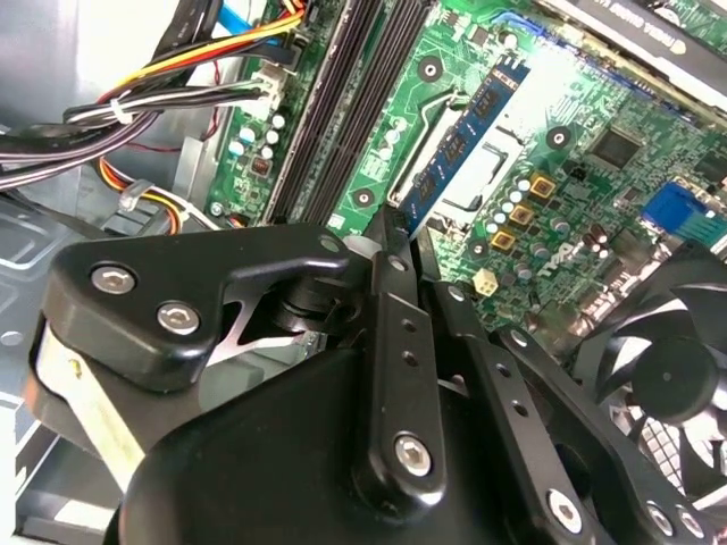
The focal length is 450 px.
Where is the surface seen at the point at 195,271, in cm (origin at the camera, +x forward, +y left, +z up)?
(8.5, 3.1, -0.1)

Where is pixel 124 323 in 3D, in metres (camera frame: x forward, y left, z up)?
(0.069, 0.036, -0.008)

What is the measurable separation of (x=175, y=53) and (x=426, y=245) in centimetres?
11.7

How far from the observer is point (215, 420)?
0.07m

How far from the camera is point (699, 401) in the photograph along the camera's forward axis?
6.82 inches

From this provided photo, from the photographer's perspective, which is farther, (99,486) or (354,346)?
(99,486)

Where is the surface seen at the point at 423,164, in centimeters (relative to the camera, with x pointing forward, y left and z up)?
(23.5, -3.2, 5.5)

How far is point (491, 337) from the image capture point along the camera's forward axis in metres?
0.12

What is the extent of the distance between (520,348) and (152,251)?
0.299 feet

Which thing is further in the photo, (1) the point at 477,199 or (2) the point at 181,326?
(1) the point at 477,199

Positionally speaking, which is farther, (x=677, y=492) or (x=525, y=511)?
(x=677, y=492)

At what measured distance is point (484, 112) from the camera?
0.475ft

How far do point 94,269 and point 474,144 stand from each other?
0.376 feet

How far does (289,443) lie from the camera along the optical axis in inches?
2.62

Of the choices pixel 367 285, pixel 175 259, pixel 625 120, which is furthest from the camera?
pixel 625 120

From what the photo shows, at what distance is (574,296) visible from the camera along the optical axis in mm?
287

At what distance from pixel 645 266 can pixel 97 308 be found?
0.25 meters

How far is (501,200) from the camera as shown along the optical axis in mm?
249

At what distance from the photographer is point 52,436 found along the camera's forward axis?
0.701 feet

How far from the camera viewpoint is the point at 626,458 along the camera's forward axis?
9.2cm

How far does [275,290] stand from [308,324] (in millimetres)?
12

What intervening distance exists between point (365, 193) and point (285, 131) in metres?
0.05

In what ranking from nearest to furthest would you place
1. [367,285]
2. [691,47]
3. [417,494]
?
[417,494]
[367,285]
[691,47]
